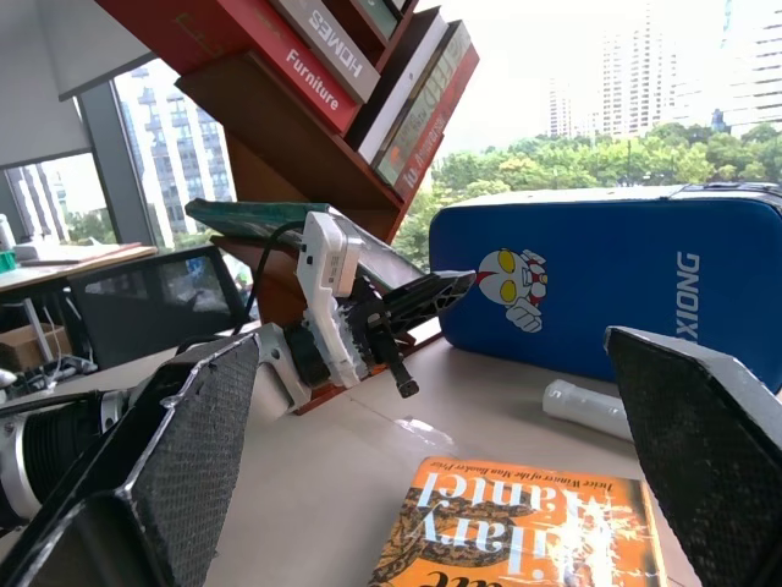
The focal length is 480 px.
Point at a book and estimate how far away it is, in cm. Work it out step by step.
Pixel: (486, 525)
Edge pixels: (396, 522), (653, 522)
Apparent span = 653 - 396 = 257 px
True span: about 13.4 cm
Depth = focal length * true span / apparent span = 480 * 13.4 / 257 = 25.0 cm
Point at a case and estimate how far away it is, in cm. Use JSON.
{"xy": [679, 262], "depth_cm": 34.8}
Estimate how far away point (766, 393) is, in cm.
6.7
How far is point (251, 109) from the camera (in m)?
0.450
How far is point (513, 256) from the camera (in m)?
0.448
